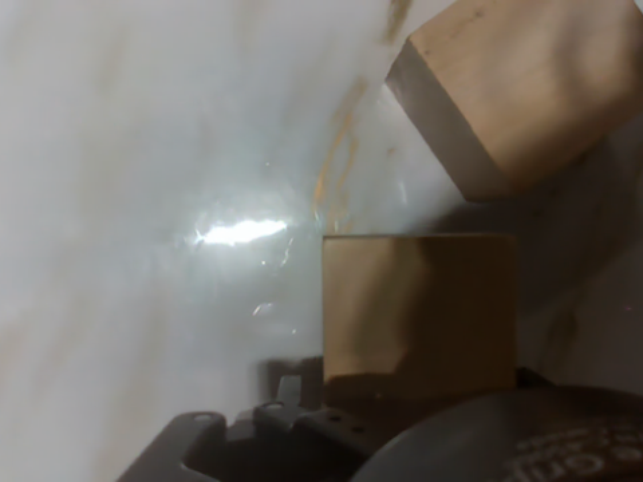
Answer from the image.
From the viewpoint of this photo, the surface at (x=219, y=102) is 24.2 cm away.
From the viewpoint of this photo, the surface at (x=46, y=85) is 24.1 cm away.
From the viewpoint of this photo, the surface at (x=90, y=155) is 24.2 cm away.
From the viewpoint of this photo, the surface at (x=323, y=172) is 24.2 cm away.
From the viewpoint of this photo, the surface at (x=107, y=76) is 24.1 cm away.
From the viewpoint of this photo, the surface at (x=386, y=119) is 24.2 cm away.
